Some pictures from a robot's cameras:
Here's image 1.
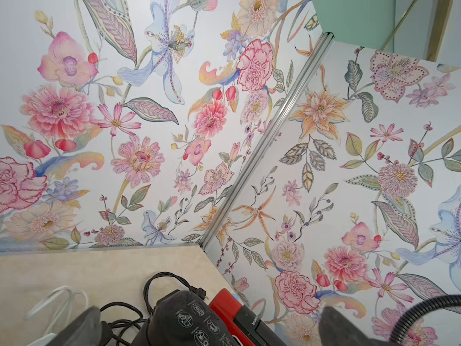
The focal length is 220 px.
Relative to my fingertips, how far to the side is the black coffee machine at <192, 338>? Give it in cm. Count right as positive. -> -2.6
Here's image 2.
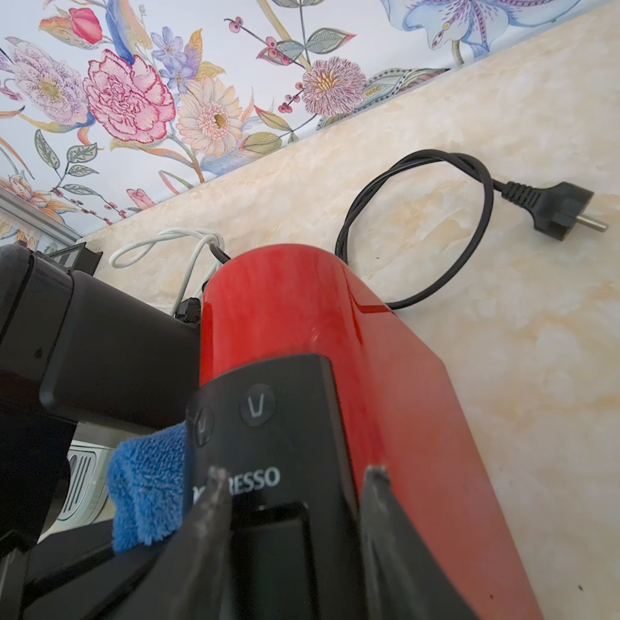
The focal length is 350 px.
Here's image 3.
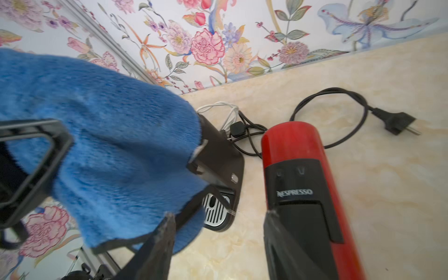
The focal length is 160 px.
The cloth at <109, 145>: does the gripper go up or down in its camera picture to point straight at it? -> up
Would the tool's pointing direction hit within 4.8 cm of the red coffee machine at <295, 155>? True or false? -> false
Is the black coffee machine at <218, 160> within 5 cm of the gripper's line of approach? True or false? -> false
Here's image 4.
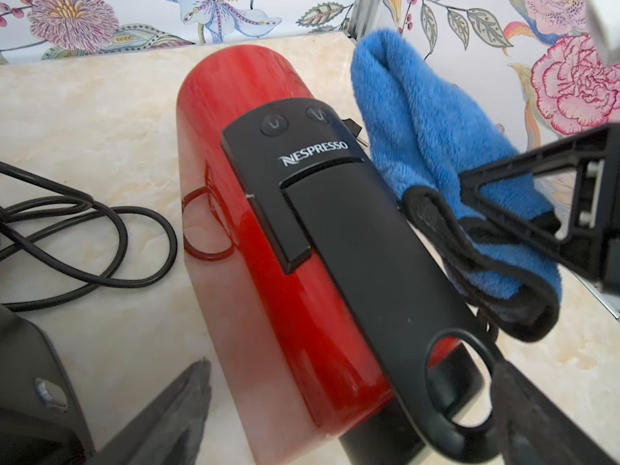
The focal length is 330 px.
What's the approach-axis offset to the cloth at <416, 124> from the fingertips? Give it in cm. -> 12.0
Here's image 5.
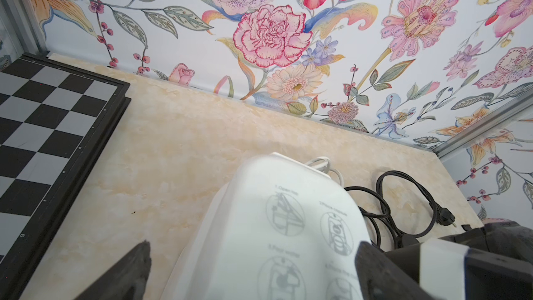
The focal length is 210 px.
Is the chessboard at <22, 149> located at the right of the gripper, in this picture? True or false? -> false
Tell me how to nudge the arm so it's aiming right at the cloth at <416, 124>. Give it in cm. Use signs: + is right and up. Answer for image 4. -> (3.6, 3.9)
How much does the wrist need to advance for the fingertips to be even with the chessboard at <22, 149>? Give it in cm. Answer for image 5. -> 16.1
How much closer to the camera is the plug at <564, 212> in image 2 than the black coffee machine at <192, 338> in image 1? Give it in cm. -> 4.8
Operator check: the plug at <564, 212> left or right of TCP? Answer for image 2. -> right
